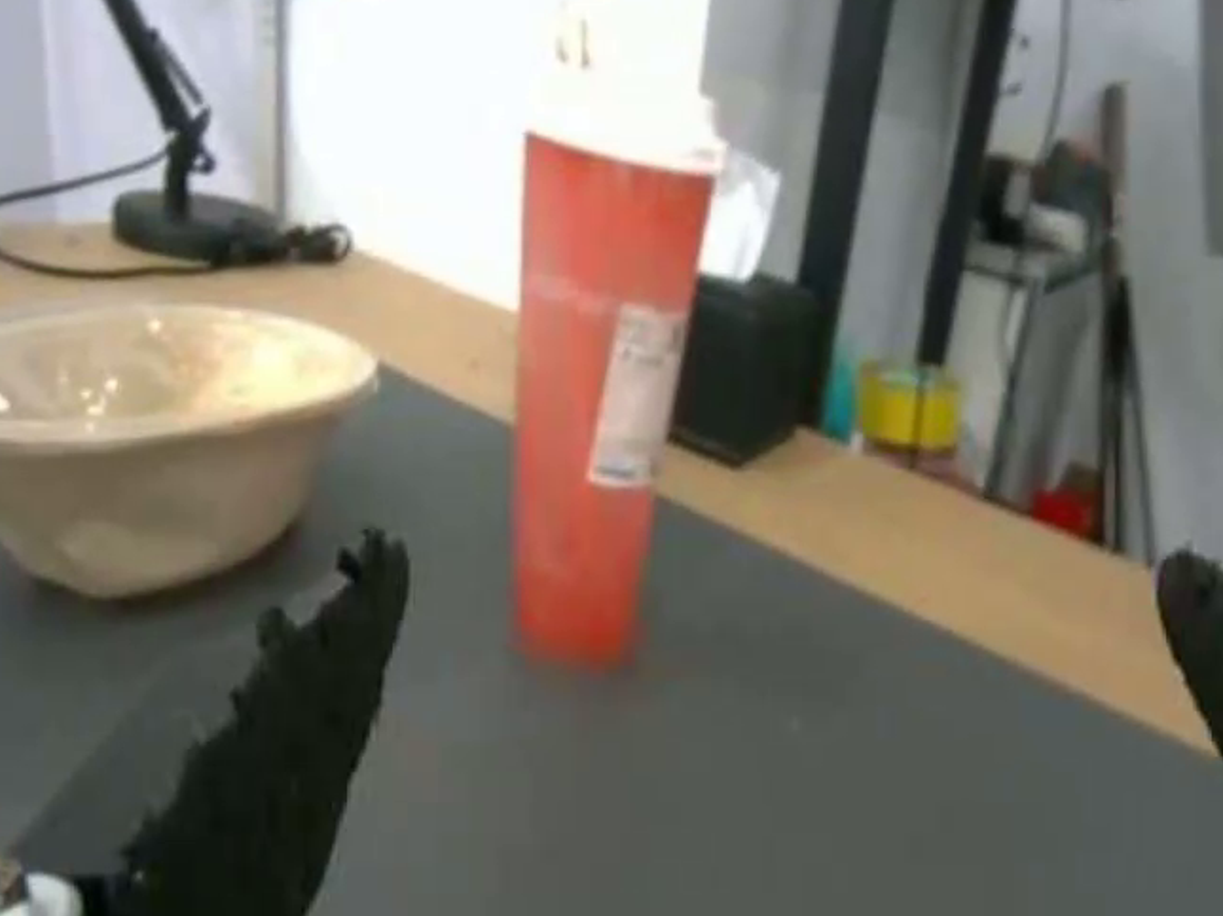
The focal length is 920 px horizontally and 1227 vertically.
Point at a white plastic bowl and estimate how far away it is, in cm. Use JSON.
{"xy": [133, 444], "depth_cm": 33.4}
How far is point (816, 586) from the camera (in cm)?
51.5
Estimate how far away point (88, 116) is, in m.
1.087
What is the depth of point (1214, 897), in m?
0.376
